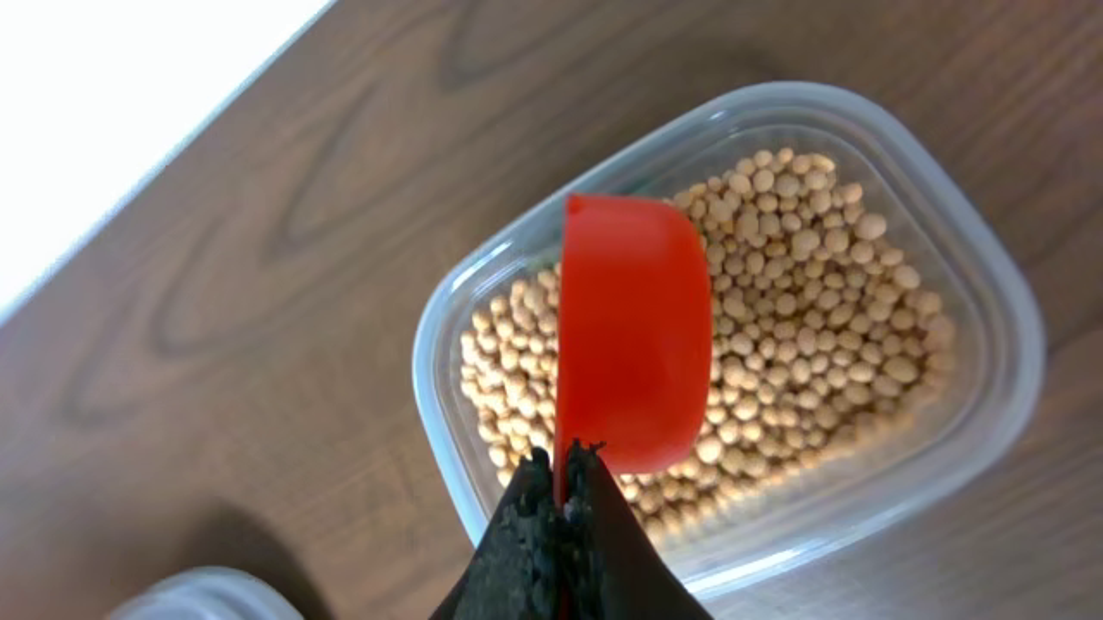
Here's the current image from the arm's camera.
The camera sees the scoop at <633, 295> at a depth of 4.0 in.
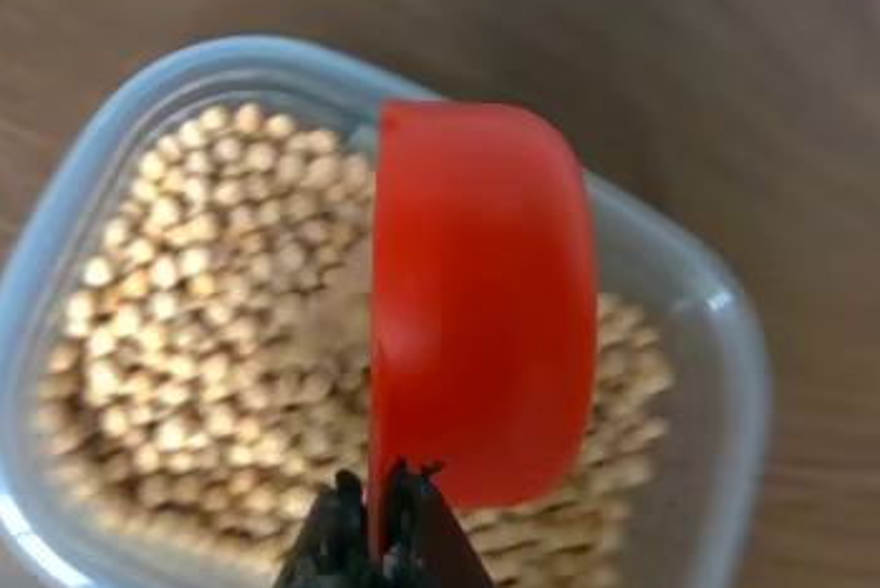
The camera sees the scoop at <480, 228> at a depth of 4.1 in.
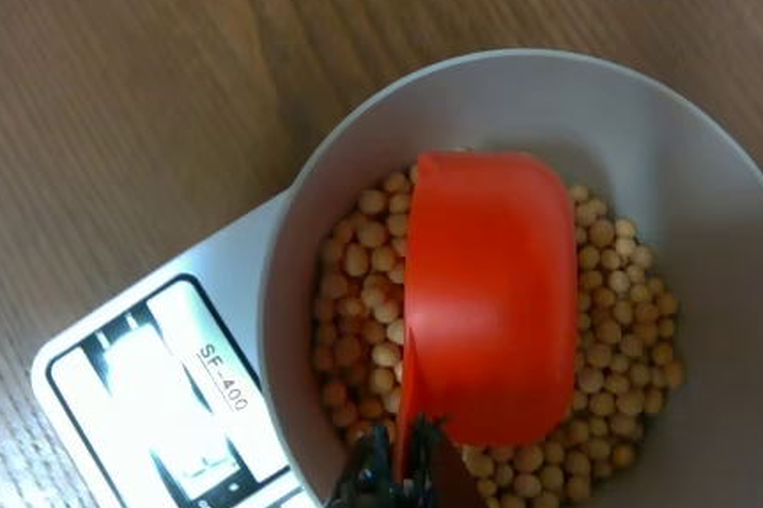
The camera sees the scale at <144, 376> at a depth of 6.9 in.
